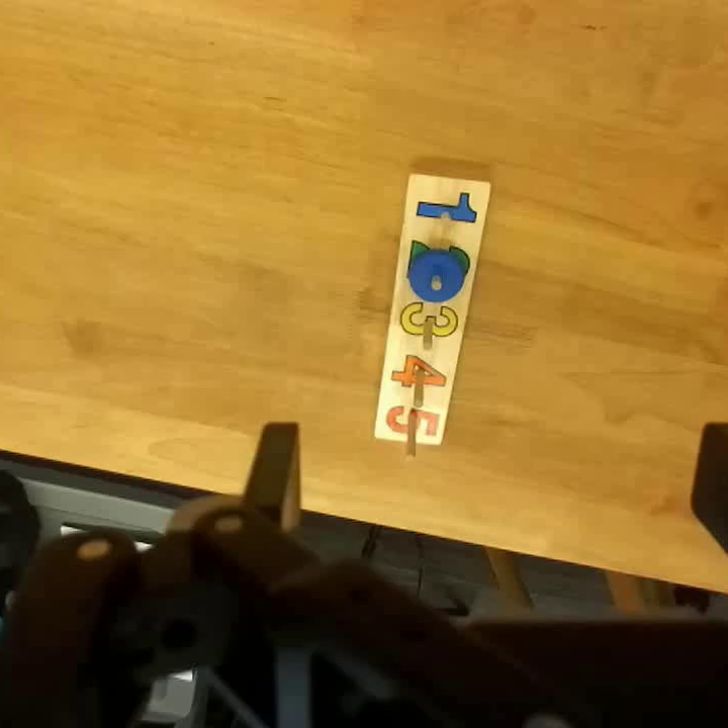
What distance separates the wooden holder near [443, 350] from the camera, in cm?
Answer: It's roughly 55.2 centimetres from the lens.
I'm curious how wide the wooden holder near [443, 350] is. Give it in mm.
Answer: Approximately 54 millimetres.
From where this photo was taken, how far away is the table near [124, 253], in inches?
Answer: Approximately 21.0 inches.
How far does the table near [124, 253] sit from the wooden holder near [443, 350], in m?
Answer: Around 0.242 metres, point to point.
